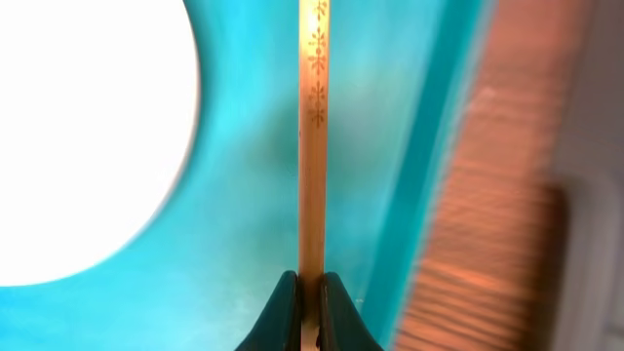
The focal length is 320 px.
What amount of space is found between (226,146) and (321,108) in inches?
3.84

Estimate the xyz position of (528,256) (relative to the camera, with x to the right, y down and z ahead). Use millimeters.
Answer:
(119, 45, 170)

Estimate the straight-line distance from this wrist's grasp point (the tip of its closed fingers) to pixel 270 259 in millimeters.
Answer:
80

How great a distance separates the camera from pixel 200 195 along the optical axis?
0.170 metres

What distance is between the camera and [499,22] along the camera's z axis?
16.3 cm

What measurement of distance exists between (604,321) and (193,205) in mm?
230

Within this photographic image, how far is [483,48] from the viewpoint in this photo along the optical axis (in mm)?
163

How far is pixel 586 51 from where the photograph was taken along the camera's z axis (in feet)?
0.531

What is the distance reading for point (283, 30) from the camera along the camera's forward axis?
0.534 feet

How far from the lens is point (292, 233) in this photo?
17.0cm

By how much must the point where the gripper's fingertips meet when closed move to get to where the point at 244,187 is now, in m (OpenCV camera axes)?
(-0.034, -0.028, 0.074)

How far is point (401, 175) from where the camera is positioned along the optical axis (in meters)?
0.164

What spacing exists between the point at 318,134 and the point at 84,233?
0.152 metres

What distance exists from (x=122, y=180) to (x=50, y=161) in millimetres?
41

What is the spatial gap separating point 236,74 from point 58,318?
169mm

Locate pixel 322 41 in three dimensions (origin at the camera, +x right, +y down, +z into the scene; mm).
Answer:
(3, -33, 79)

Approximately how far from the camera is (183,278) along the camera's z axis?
17.3 centimetres

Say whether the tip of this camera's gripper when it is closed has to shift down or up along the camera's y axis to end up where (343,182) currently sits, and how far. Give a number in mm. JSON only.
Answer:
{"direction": "up", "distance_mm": 30}

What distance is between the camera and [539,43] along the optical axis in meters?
0.163

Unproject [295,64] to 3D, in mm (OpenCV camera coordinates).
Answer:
(-7, -57, 164)

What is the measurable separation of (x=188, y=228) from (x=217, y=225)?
0.053 feet

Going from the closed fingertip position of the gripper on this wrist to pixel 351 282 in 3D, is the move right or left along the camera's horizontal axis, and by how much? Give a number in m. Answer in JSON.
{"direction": "right", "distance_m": 0.023}
